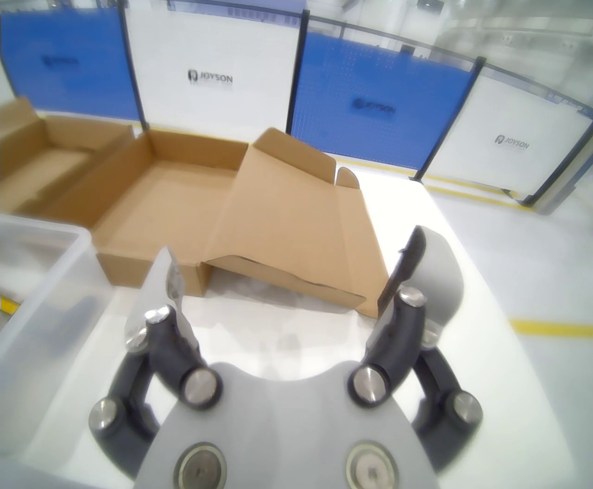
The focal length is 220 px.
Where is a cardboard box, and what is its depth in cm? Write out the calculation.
Location: (268, 211)
Opposite edges: (65, 192), (372, 228)
Apparent span = √((372 − 65)² + (228 − 192)²) = 309 px
Actual span ≈ 49.0 cm
Distance = focal length × actual span ÷ apparent span = 220 × 49.0 ÷ 309 = 34.9 cm
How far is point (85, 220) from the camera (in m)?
0.324
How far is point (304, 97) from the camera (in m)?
2.033
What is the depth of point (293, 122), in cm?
219.3
